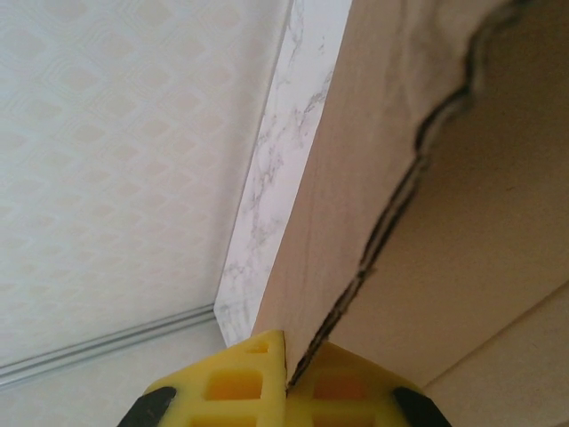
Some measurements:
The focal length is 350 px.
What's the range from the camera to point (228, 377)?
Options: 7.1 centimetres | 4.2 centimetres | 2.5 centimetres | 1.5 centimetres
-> 7.1 centimetres
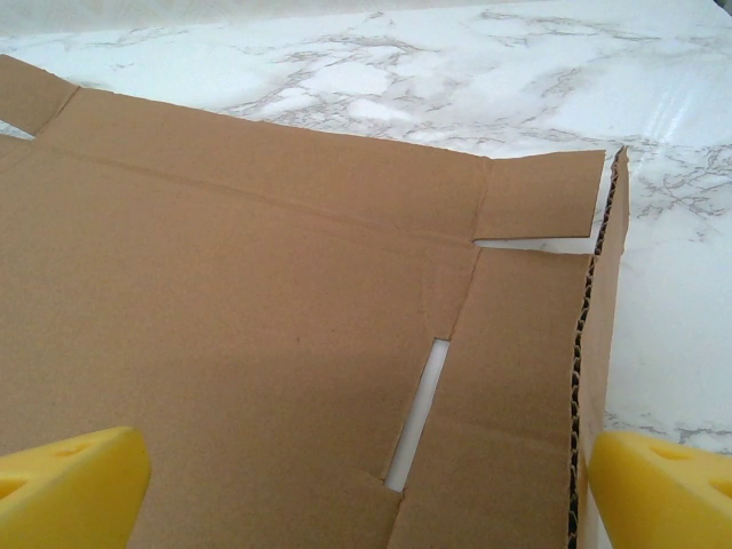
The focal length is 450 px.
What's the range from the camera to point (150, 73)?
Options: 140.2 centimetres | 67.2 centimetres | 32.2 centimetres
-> 32.2 centimetres
